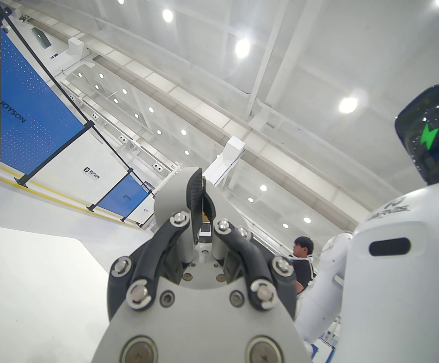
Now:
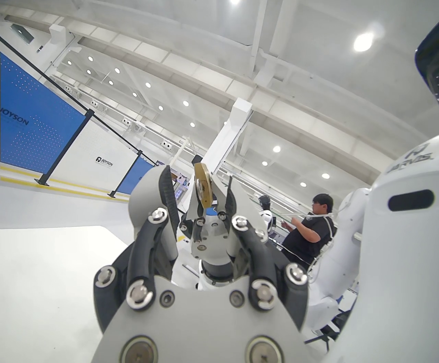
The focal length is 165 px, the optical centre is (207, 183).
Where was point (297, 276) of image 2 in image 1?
moved
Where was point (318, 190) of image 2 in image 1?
[299, 233]
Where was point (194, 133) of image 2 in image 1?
[187, 160]
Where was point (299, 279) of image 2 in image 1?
moved
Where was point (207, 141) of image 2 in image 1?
hidden
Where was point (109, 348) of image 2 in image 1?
on the gripper
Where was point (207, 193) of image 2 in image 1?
moved
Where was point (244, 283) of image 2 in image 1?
on the gripper
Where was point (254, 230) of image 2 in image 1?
moved
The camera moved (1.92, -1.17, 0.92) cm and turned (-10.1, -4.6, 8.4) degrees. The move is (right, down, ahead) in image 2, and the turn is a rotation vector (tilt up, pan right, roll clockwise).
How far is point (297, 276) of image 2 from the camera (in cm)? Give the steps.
Same point in image 1: it moved, so can't triangulate
Estimated depth: about 8.1 cm
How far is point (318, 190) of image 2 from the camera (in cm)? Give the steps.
Same point in image 1: (299, 233)
Lens distortion: small
Without the rotation = (299, 233) rotated by (10.1, 4.6, -8.4) degrees = (318, 189)
Parallax in y = 189 - 190 = -1 px, too small to triangulate
Estimated depth: about 680.2 cm
